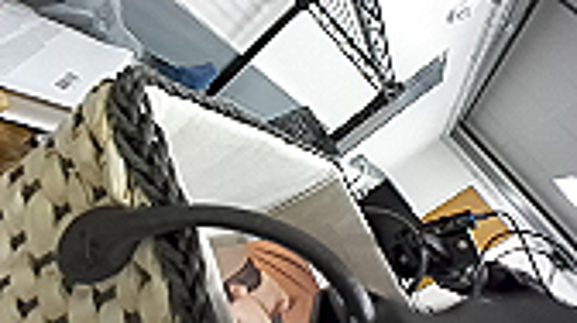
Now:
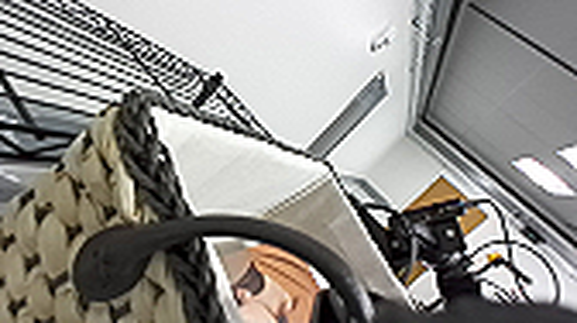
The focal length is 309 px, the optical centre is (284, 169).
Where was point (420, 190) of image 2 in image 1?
[445, 198]
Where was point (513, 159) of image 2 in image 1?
[555, 177]
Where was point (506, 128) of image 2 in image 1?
[556, 141]
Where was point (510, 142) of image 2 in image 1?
[556, 157]
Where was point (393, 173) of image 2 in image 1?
[420, 175]
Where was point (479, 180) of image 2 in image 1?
[510, 195]
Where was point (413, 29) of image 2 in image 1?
[492, 6]
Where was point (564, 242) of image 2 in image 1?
out of view
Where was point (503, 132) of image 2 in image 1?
[551, 145]
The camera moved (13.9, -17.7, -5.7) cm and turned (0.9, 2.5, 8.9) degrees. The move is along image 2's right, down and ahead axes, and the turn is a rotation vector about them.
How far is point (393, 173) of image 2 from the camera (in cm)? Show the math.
Same point in image 1: (420, 175)
Lens distortion: small
Corrected for the turn = (420, 175) rotated by (-0.9, -2.5, -8.9) degrees = (404, 160)
Parallax in y = 160 − 173 = -13 px
Pixels from centre = 160 − 169 = -9 px
Depth = (focal length × move down − pixels from centre × move ahead) / parallax = (309 × (-17.7) − (-9) × (-5.7)) / (-13) = (-5469.3 − 51.3) / (-13) = -5520.6 / (-13) = 424.7 cm
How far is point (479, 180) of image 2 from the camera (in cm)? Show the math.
Same point in image 1: (510, 195)
Lens distortion: small
Corrected for the turn = (510, 195) rotated by (-0.9, -2.5, -8.9) degrees = (492, 166)
Parallax in y = 166 − 180 = -14 px
Pixels from centre = 166 − 169 = -3 px
Depth = (focal length × move down − pixels from centre × move ahead) / parallax = (309 × (-17.7) − (-3) × (-5.7)) / (-14) = (-5469.3 − 17.1) / (-14) = -5486.4 / (-14) = 391.9 cm
